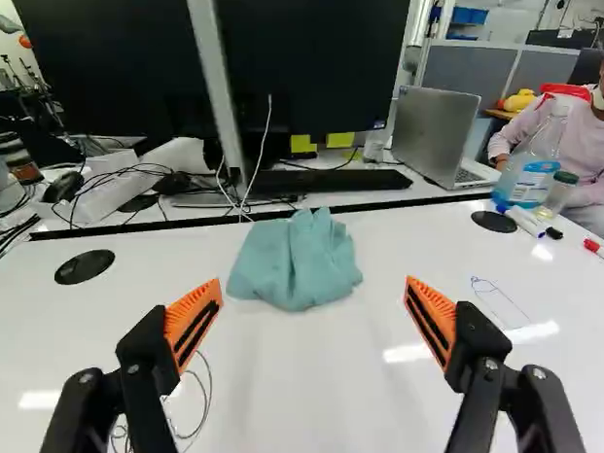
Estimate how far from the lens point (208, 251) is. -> roughly 17.4 in
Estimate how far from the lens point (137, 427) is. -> roughly 3.2 in
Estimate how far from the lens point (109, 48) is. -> roughly 17.7 in
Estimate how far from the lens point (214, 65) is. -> roughly 16.1 in
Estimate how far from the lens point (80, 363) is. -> roughly 10.8 in
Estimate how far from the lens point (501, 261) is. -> roughly 15.5 in
